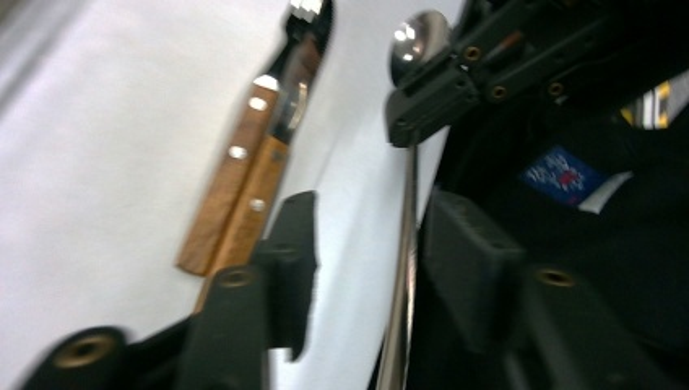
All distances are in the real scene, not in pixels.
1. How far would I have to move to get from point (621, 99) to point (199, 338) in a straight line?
approximately 0.167 meters
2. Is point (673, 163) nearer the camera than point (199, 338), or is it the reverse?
point (199, 338)
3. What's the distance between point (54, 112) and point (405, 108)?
approximately 0.176 meters
